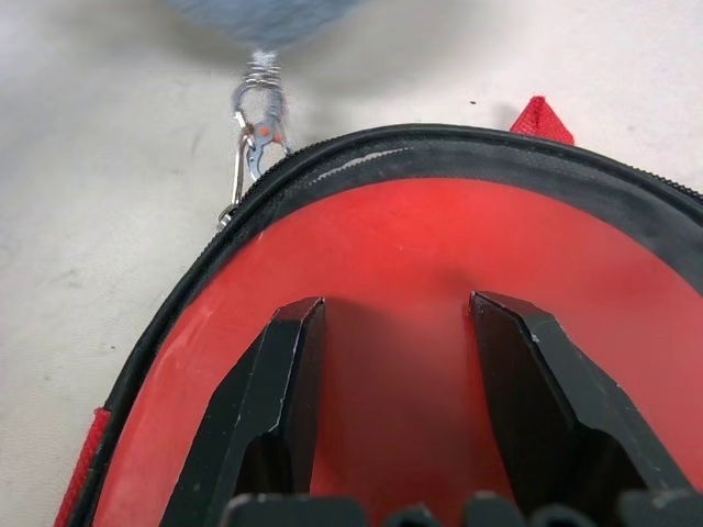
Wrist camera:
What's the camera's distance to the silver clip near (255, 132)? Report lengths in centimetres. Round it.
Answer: About 14 centimetres
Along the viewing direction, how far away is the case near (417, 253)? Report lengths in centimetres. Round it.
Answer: About 11 centimetres
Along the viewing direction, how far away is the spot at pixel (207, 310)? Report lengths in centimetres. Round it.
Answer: About 10 centimetres
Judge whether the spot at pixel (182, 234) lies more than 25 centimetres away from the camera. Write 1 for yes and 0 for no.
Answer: 0
